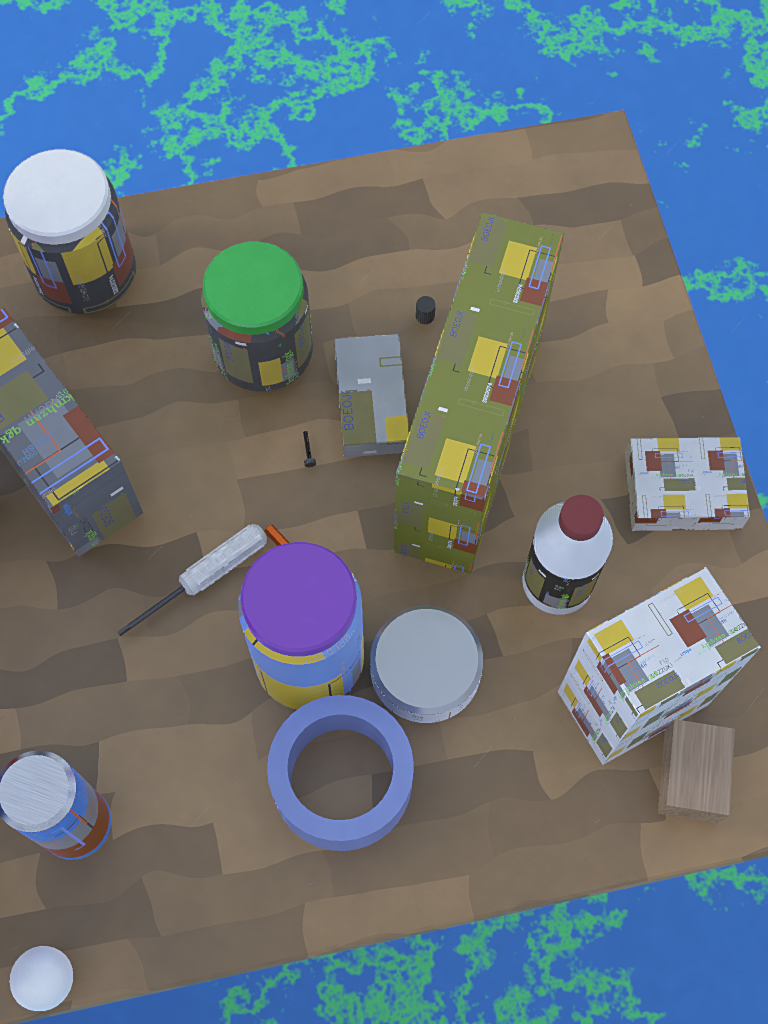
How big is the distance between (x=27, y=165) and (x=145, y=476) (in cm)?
26.4

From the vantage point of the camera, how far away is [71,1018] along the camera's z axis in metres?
1.625

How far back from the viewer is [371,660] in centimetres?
101.1

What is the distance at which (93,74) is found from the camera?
7.101 ft

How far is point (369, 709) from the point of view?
0.980 metres

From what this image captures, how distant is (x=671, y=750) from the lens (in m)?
0.983

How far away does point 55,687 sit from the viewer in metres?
1.035

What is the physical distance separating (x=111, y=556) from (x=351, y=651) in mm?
245

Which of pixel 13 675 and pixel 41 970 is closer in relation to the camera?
pixel 41 970

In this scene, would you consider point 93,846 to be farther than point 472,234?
No

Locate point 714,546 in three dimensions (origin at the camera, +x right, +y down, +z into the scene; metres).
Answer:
(0.265, 0.028, 1.081)

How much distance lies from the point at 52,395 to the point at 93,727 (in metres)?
0.253

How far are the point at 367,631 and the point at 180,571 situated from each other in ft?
0.515

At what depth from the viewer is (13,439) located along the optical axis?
100.1 cm

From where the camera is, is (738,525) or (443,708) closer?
(443,708)

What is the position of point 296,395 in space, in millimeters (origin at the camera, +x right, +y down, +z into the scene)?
(-73, -98, 1131)

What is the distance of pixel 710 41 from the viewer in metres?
2.194
